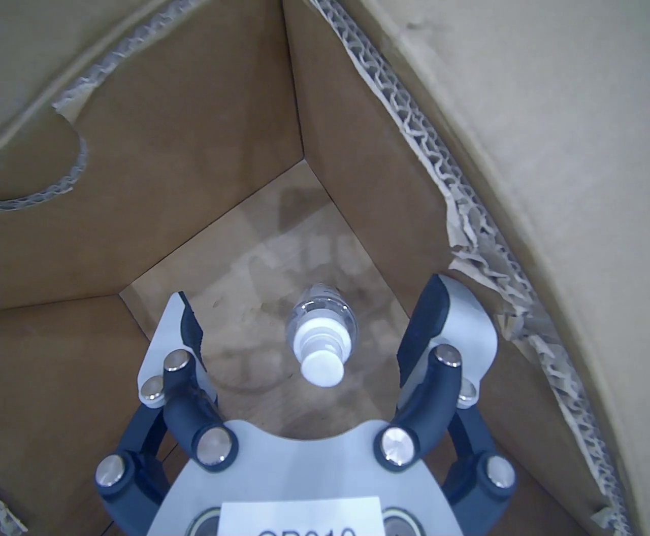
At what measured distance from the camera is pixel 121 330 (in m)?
0.211

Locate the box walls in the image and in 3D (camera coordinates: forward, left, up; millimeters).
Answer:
(355, 167), at (128, -19, 53)

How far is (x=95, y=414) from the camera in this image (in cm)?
15.5

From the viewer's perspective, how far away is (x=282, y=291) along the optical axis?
0.226 m

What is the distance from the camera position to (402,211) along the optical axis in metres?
0.111

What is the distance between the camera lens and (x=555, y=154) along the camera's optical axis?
0.061 metres

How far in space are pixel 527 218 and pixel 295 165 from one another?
0.616 ft

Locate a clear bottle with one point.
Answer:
[325,317]

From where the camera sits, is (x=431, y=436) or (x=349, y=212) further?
(x=349, y=212)

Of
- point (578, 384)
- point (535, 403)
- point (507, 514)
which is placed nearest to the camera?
point (578, 384)

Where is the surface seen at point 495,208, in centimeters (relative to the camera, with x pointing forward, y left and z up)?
(6.7, -4.9, 1.7)

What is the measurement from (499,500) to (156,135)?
17.4 centimetres

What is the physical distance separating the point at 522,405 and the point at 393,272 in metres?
0.102

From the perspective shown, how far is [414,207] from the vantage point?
9.9 cm

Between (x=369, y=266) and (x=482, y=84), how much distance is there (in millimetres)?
167

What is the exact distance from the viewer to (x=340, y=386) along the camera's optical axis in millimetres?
230

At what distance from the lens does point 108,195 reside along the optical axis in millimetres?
115

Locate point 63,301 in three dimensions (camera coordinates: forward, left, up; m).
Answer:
(0.176, 0.192, -0.023)
